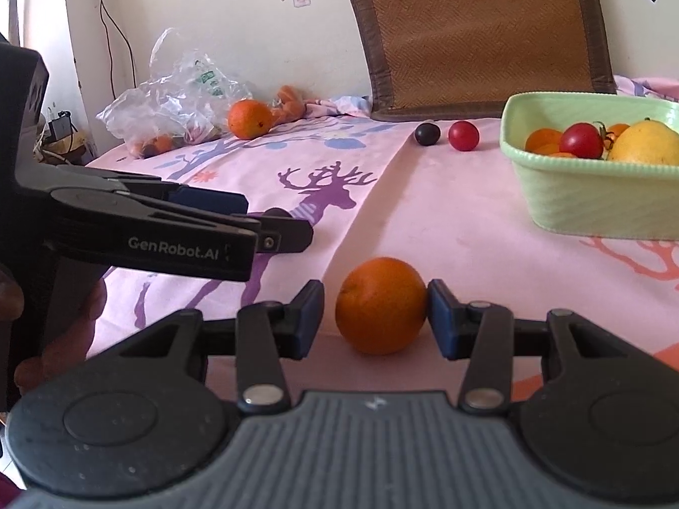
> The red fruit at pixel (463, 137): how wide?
roughly 3.0 centimeters
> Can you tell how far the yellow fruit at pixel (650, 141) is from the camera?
Roughly 16.5 centimeters.
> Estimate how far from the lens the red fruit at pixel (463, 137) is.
Looks like 34.5 centimeters.
